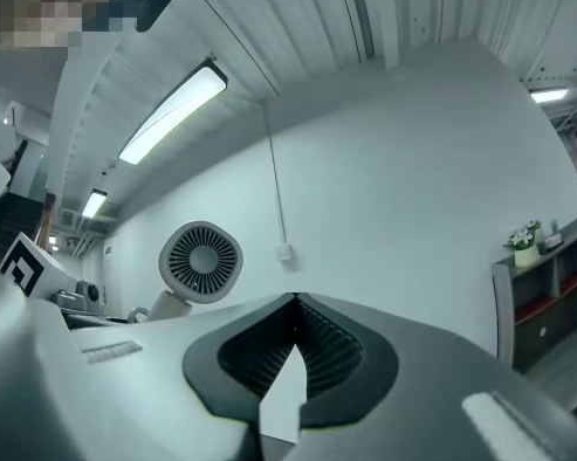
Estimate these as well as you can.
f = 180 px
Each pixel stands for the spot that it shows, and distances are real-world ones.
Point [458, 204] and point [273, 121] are 1257 mm apart.
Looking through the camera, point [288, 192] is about 1012 mm away.
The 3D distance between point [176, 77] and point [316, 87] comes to 1016 mm.
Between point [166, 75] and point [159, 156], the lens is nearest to point [166, 75].
